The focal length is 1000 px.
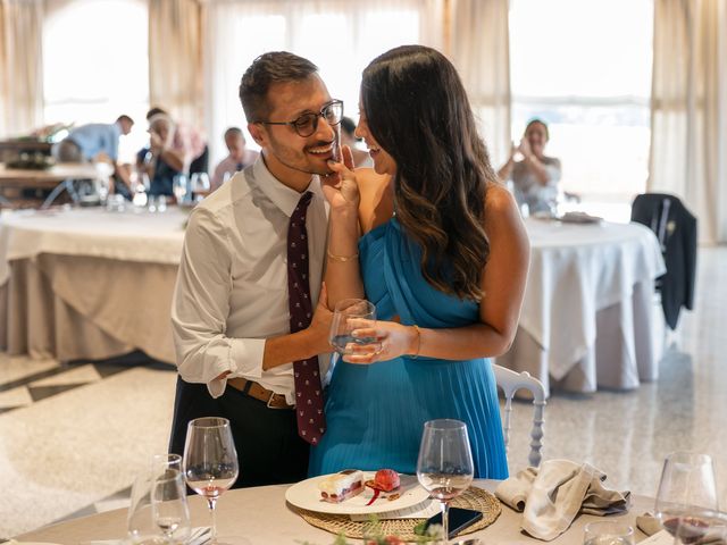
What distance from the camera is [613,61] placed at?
468 inches

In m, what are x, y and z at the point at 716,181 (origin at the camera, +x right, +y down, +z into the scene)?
(4.01, -1.04, 11.32)

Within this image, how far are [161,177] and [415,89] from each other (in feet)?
20.7

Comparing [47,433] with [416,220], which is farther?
[47,433]

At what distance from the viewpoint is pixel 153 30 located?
13250 mm

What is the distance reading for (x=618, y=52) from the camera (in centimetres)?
1183

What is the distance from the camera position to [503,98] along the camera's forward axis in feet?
39.1

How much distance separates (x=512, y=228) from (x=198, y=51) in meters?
11.7

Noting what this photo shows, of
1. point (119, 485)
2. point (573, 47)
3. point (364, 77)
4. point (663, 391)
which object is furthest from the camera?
point (573, 47)

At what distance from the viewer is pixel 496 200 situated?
6.93 ft

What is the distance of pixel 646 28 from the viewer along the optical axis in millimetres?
11633

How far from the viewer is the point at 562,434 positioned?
187 inches

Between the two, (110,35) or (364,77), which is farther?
(110,35)

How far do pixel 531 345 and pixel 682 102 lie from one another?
7.17 metres

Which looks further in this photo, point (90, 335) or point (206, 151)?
point (206, 151)

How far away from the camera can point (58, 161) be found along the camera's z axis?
10250mm

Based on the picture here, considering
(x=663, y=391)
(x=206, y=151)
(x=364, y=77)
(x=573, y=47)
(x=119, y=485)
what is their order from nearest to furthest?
1. (x=364, y=77)
2. (x=119, y=485)
3. (x=663, y=391)
4. (x=206, y=151)
5. (x=573, y=47)

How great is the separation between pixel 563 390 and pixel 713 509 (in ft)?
13.7

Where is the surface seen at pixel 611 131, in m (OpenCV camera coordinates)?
(3.02, -1.72, 12.14)

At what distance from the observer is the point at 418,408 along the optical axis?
2146 millimetres

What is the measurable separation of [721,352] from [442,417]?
187 inches

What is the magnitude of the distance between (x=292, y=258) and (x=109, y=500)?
212 centimetres

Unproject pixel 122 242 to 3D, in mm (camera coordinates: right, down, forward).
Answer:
(-1348, -168, 5562)
